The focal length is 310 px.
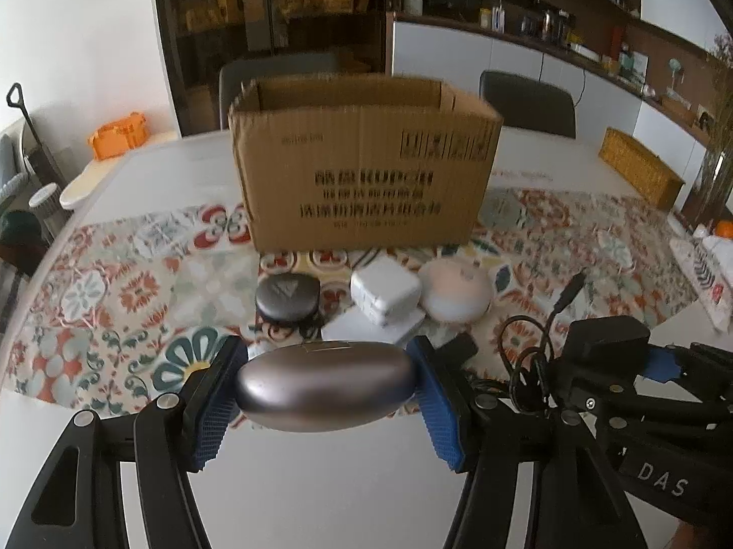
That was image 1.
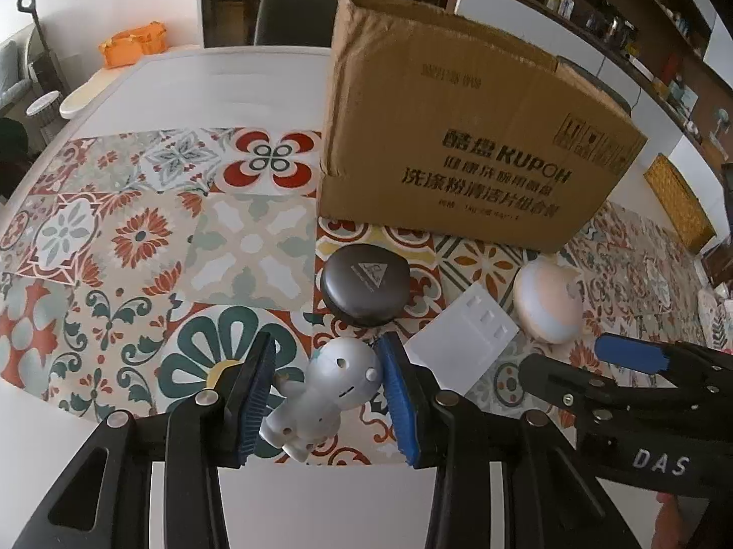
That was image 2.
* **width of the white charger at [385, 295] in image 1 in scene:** 2 inches
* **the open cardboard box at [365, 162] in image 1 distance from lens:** 9 inches
